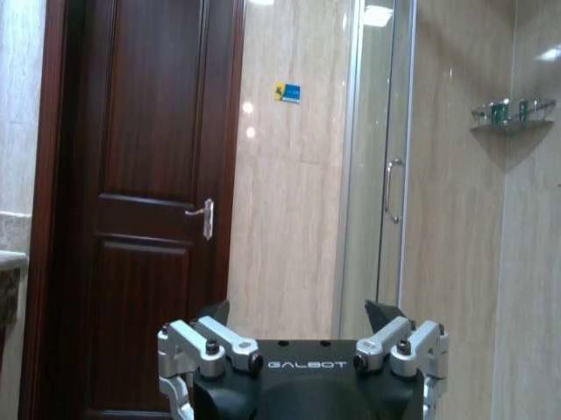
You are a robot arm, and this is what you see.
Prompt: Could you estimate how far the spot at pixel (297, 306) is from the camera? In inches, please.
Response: around 51.5 inches

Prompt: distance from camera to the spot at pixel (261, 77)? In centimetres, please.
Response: around 130.6 centimetres

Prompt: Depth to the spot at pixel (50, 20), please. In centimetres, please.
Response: around 116.0 centimetres

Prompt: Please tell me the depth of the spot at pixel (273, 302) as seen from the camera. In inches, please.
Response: around 50.9 inches

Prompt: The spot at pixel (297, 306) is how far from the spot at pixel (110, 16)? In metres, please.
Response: around 1.337 metres

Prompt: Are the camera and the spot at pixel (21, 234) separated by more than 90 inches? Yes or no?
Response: no

